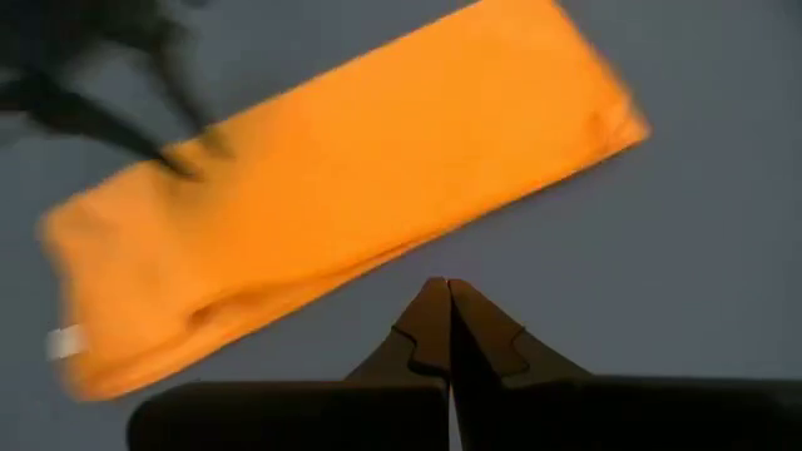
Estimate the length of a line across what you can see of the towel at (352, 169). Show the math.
Real size: about 43.6 cm
Endpoints: (64, 313), (592, 50)
Size in the image = sqrt((592 - 64)^2 + (313 - 50)^2) = 590 px
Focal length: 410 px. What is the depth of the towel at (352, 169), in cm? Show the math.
Distance = focal length * real size / size in the image = 410 * 43.6 / 590 = 30.3 cm
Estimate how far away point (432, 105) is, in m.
0.299
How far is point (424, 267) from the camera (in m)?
0.266
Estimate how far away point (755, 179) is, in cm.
24.3
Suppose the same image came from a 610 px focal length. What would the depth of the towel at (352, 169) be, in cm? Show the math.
Distance = focal length * real size / size in the image = 610 * 43.6 / 590 = 45.1 cm
